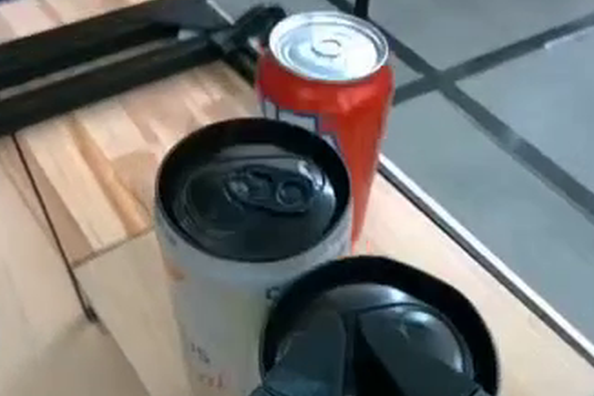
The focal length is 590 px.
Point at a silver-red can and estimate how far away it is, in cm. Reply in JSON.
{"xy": [327, 73], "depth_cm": 25.6}
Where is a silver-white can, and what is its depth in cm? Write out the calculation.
Position in the image: (254, 194)
Endpoints: (169, 283), (349, 244)
Size in the image = √((349 - 169)² + (283 - 244)²) = 184 px
Actual size ≈ 5.2 cm
Depth = focal length · actual size / size in the image = 590 · 5.2 / 184 = 16.7 cm
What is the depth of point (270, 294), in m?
0.158
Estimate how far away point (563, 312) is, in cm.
138.7
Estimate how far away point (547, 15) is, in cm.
223.5
